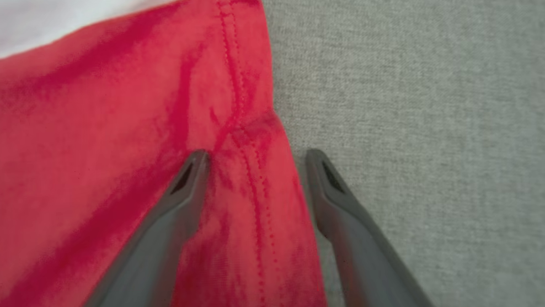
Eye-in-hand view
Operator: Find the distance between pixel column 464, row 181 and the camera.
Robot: Around 10 cm.
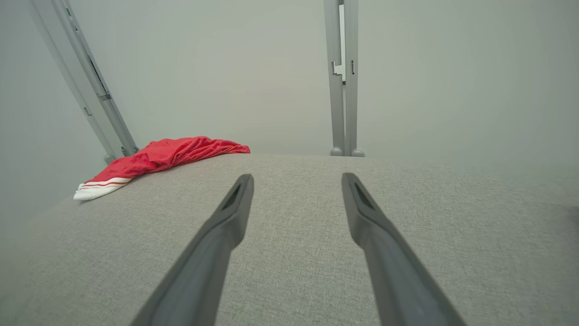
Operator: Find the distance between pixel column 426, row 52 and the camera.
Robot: Around 53 cm.
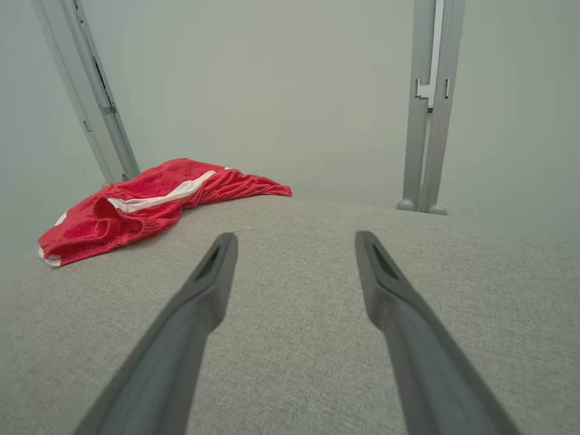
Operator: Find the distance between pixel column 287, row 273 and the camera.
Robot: Around 31 cm.
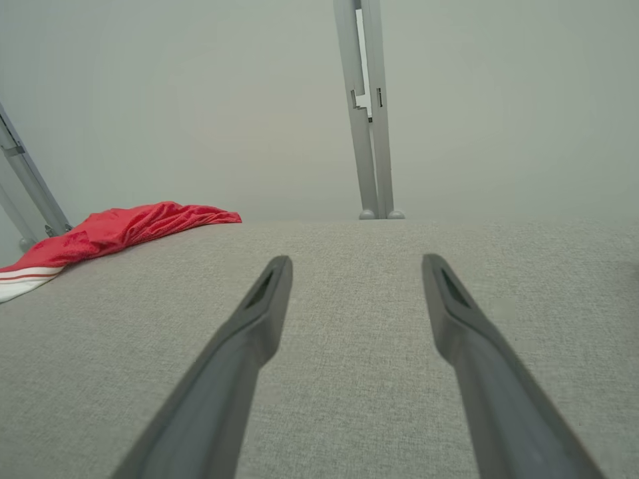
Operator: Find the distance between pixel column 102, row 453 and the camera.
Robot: Around 23 cm.
